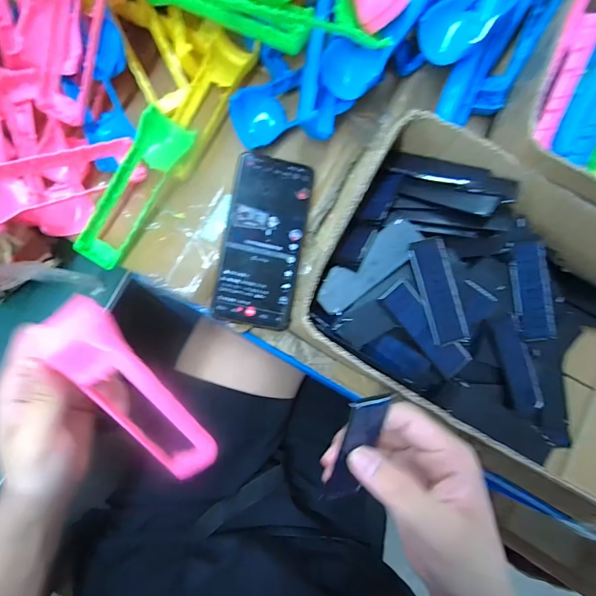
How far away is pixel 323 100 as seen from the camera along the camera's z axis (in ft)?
1.210

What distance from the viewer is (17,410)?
20.5 cm

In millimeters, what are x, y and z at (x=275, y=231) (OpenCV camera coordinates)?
(-25, -62, 359)

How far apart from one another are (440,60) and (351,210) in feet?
0.566

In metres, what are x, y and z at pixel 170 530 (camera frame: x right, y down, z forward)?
(-0.140, 0.254, 0.353)

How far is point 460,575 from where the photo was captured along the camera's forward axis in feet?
0.660

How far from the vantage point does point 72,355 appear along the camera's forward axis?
0.660 ft

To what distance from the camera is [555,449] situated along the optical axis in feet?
1.224

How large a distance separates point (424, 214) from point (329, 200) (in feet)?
0.306

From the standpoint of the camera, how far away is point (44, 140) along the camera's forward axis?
354 millimetres

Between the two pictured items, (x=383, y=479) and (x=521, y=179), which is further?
(x=521, y=179)

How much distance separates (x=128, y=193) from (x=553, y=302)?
42.5 cm

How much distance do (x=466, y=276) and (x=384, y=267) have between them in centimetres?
8.1

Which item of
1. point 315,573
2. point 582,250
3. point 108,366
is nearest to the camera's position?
point 108,366

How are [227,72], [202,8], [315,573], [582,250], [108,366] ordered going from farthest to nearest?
[582,250] → [227,72] → [315,573] → [202,8] → [108,366]

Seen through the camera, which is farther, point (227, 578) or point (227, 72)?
point (227, 72)

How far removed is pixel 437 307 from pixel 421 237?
6.2 cm

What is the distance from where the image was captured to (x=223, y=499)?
1.223 feet

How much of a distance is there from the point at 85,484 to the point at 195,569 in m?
0.196

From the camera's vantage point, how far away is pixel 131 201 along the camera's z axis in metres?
0.369

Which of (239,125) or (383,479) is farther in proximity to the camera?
(239,125)

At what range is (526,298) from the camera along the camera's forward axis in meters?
0.361

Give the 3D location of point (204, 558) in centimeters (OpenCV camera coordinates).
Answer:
(-8.8, 24.4, 30.2)
